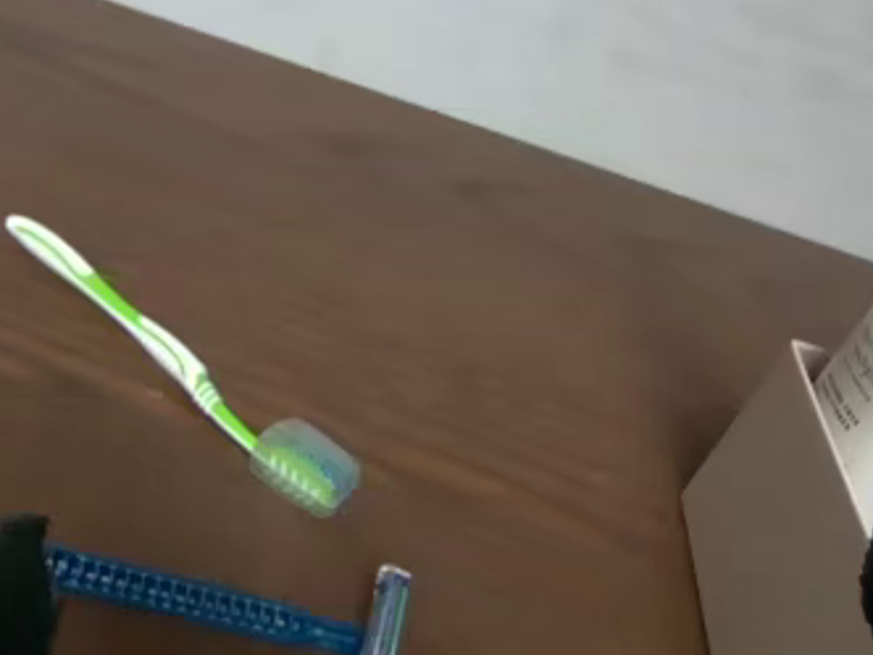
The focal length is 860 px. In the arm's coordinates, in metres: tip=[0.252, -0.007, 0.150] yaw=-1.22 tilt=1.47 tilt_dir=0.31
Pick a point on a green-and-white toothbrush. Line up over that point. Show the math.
Green-and-white toothbrush: pixel (298, 459)
Spot straight below the gripper: below the picture
Error right in the picture ≈ 0.002 m
Error up in the picture ≈ 0.149 m
Picture right, in the arm's axes = (cos(yaw), sin(yaw)) = (cos(-1.22), sin(-1.22)) = (0.344, -0.939)
Picture up, in the arm's axes = (-sin(yaw), cos(yaw)) = (0.939, 0.344)
Move = error right × picture right + error up × picture up = 0.002 × (0.344, -0.939) + 0.149 × (0.939, 0.344) = (0.141, 0.049) m
Goal = tip + move = (0.252, -0.007) + (0.141, 0.049) = (0.393, 0.042) m
Length of the move = √(0.141² + 0.049²) = 0.149 m
Lined up to begin with (within 0.02 m)? 0.149 ≥ 0.02, so no
